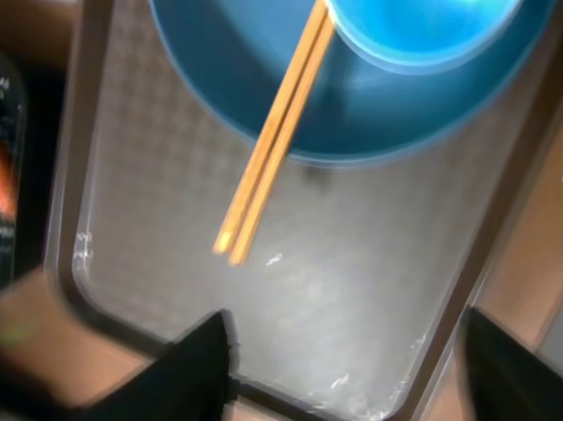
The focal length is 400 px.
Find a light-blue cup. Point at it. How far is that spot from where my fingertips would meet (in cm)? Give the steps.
Where the fingertips would meet: pixel (337, 343), depth ≈ 9.5 cm
Light-blue cup: pixel (428, 19), depth ≈ 22.0 cm
Ahead = object depth - fingertip depth = 22.0 - 9.5 = 12.5 cm
Right of the fingertips ≈ 5.0 cm
Down from the fingertips ≈ -13.1 cm
Straight-line distance = √(ahead² + right² + down²) = √(12.5² + 5.0² + (-13.1)²) = 18.8 cm
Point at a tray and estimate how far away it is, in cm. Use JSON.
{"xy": [316, 283], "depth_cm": 27.7}
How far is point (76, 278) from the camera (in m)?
0.324
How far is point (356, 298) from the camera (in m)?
0.273
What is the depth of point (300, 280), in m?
0.279
